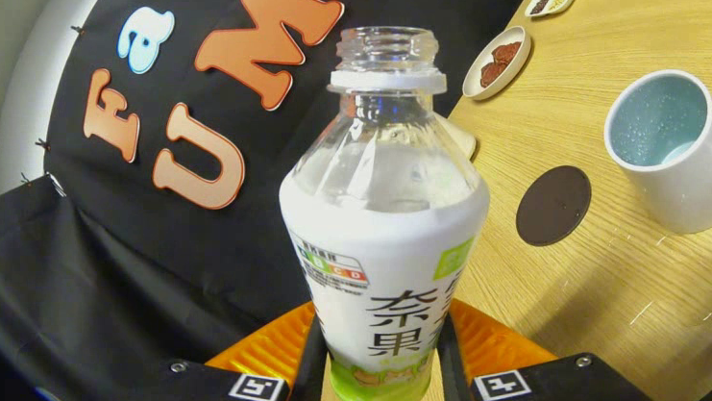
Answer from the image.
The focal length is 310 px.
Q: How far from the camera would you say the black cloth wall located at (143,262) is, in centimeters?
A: I'd say 83.4 cm.
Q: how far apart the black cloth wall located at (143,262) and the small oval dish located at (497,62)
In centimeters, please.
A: Looks like 115.9 cm.
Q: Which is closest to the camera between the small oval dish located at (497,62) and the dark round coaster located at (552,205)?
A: The dark round coaster is in front.
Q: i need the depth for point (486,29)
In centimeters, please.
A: Point (486,29) sits about 61.5 cm away.
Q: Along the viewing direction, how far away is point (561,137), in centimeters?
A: I'd say 28.8 cm.
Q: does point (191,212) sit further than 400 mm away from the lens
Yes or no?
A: yes
